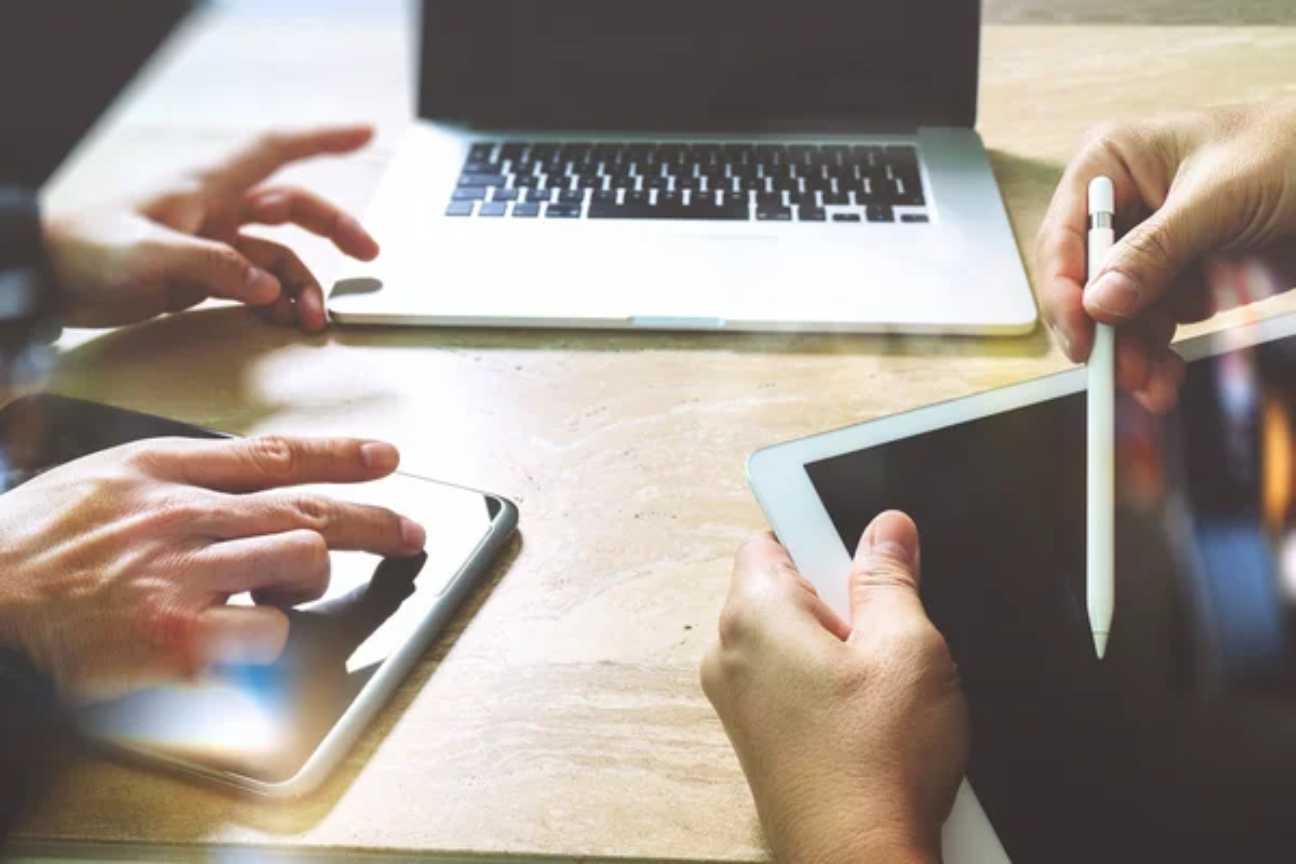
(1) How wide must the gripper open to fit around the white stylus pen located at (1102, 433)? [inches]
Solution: 0.4 inches.
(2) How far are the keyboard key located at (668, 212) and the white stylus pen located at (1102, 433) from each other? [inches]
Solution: 11.8 inches.
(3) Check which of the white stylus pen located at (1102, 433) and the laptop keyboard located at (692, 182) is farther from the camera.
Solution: The laptop keyboard.
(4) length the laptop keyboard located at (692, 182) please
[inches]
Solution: 9.7 inches.
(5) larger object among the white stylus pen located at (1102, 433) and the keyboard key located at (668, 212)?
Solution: The white stylus pen.
